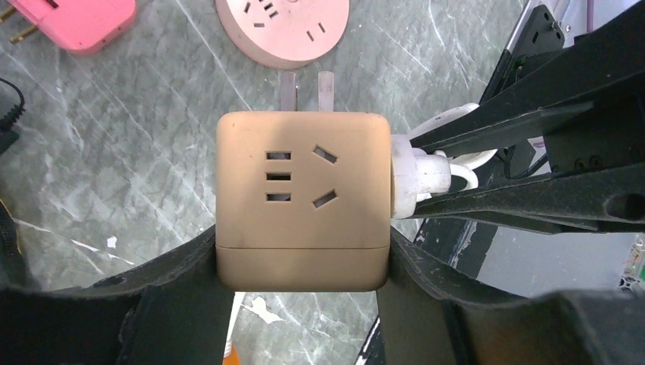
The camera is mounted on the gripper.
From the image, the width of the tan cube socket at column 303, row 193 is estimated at 5.3 cm.
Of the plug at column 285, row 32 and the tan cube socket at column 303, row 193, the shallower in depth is the tan cube socket.
